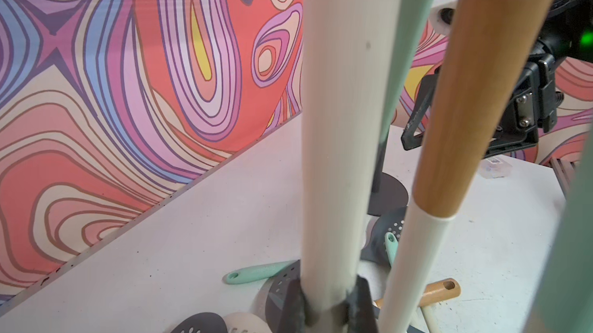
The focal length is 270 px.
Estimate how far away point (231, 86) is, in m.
0.640
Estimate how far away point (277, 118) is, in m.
0.835
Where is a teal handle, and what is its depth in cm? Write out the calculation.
Position in the image: (253, 273)
Endpoints: (222, 279), (286, 267)
Size in the image = √((286 - 222)² + (279 - 267)²) = 65 px
Real size ≈ 9.1 cm
Distance = focal length × real size / size in the image = 270 × 9.1 / 65 = 37.8 cm
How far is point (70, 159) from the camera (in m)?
0.391
